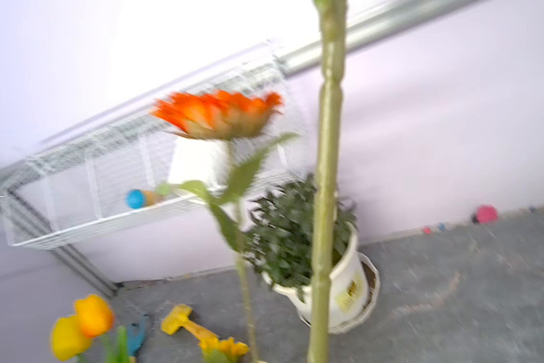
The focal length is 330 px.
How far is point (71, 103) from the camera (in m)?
0.570
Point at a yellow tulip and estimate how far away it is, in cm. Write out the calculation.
Location: (69, 342)
Edge pixels: (55, 322), (77, 354)
Span in the image = √((77 − 55)² + (354 − 322)²) = 39 px
Real span ≈ 4.2 cm
Depth = focal length × real span / span in the image = 330 × 4.2 / 39 = 35.5 cm
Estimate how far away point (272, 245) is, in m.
0.473
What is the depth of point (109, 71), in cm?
51.8
